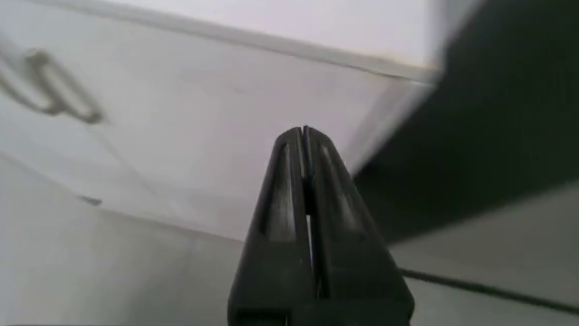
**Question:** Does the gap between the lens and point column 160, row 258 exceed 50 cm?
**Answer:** yep

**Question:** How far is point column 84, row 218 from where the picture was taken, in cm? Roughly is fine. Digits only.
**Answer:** 93

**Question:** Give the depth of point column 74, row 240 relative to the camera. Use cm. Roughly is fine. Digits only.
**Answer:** 92

